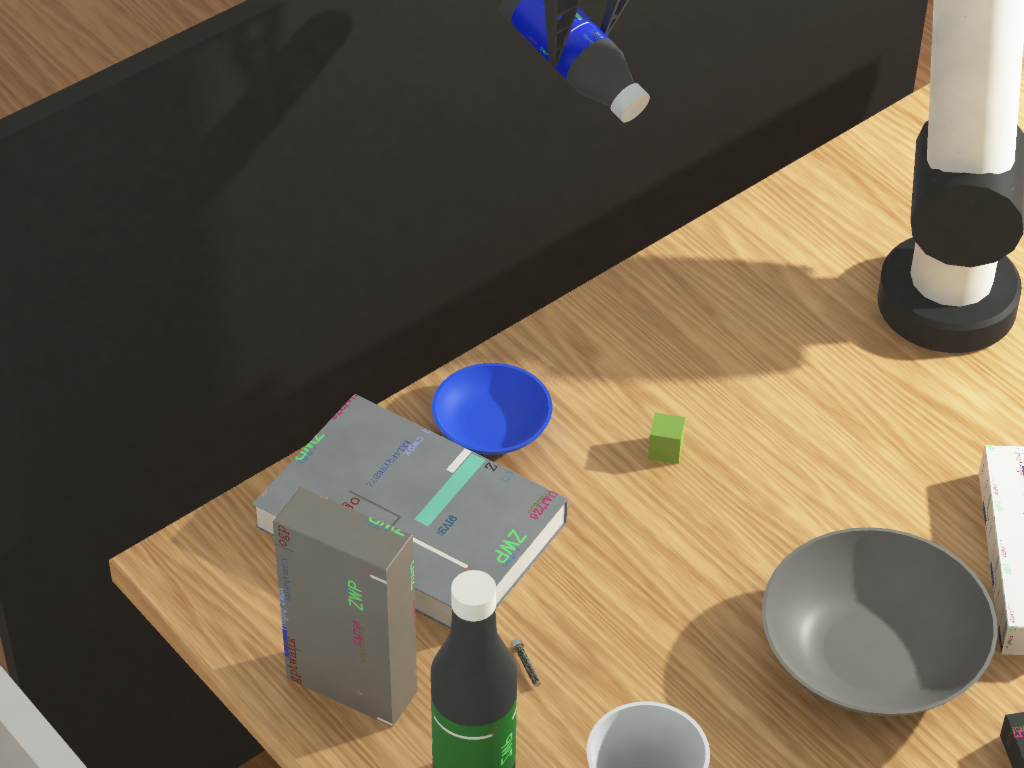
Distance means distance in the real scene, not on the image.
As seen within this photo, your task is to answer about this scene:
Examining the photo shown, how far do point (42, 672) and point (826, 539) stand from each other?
32.12 inches

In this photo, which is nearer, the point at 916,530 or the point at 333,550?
the point at 333,550

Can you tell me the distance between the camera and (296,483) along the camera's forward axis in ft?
6.779

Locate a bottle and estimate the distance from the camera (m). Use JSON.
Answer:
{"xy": [583, 58], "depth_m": 2.075}

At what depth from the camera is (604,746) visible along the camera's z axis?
1850 mm

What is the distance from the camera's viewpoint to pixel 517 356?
7.226ft

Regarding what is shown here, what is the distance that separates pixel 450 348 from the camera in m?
2.565

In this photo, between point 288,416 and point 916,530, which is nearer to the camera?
point 916,530

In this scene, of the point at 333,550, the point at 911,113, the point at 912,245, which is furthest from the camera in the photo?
the point at 911,113

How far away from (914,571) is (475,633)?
429 mm

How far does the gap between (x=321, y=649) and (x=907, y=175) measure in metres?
0.767

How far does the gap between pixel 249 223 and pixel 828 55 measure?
0.742 metres

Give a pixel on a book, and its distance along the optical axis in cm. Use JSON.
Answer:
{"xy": [425, 500], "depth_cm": 205.6}

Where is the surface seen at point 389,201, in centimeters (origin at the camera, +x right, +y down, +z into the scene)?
(-11.1, -16.5, 236.2)

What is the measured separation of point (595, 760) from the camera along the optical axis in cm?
183.9

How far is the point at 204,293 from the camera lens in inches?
89.24

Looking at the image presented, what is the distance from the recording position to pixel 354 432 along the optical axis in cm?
210.3

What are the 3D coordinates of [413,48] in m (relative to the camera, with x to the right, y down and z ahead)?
(-0.085, -0.289, 2.256)

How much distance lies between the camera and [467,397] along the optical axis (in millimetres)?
2162
